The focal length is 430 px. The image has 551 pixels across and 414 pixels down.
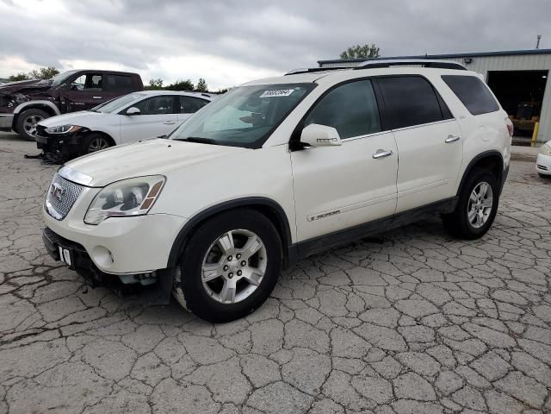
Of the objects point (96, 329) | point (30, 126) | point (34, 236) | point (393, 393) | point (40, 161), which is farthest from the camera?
point (30, 126)

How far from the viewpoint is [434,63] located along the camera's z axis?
439 cm

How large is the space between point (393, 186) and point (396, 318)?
119 centimetres

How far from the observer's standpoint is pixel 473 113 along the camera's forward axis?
4.45 meters

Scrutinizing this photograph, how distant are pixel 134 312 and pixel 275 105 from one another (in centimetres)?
194

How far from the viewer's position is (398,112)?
12.6ft

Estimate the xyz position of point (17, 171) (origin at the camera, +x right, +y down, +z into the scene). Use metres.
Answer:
(-4.86, -0.67, 8.06)

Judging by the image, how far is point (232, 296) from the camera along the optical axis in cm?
298

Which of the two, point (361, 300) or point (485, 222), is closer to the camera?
point (361, 300)

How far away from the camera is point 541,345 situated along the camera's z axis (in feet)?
9.06

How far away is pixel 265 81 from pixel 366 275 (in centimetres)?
204

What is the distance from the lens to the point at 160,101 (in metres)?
9.05

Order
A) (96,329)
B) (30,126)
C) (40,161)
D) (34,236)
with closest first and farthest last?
1. (96,329)
2. (34,236)
3. (40,161)
4. (30,126)

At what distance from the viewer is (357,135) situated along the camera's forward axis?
354cm

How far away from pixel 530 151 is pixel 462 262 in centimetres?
1350

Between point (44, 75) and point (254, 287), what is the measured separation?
3221 cm

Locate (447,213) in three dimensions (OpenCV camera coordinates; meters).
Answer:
(1.80, 0.07, 4.49)

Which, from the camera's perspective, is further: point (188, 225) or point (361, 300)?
point (361, 300)

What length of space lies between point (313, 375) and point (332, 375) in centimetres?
11

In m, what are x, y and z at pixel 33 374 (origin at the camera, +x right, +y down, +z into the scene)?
(-1.40, 0.97, 2.48)

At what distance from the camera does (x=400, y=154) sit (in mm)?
3740

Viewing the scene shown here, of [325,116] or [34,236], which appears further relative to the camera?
[34,236]

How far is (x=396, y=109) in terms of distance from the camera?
12.6 ft
